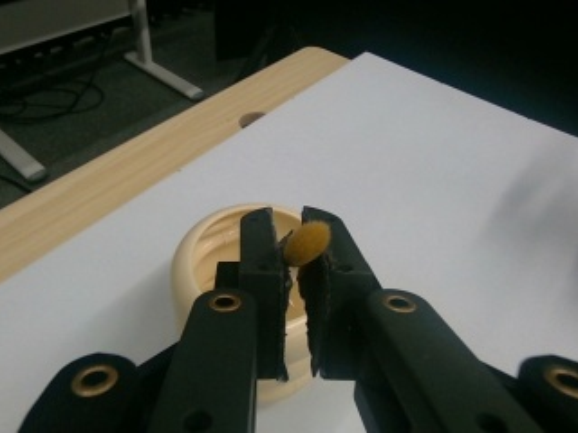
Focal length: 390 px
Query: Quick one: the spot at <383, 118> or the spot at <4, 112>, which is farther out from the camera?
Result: The spot at <4, 112>
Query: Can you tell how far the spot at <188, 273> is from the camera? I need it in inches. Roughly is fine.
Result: 8 inches
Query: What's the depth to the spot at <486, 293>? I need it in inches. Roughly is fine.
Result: 14 inches
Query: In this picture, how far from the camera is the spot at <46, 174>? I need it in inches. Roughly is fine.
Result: 51 inches
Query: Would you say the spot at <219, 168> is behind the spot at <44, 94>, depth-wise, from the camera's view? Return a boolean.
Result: False
